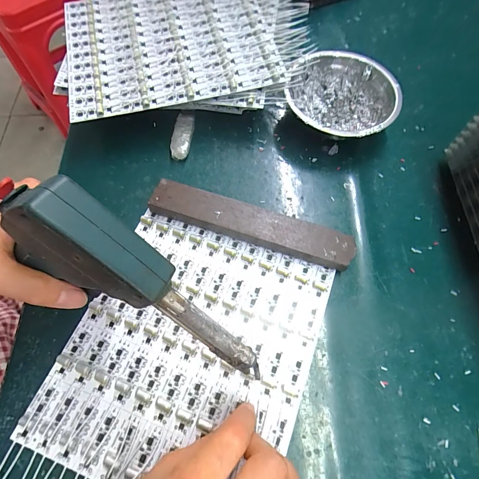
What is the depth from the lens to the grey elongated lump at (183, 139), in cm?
33.6
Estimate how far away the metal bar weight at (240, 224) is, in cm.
28.7
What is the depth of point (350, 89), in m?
0.308
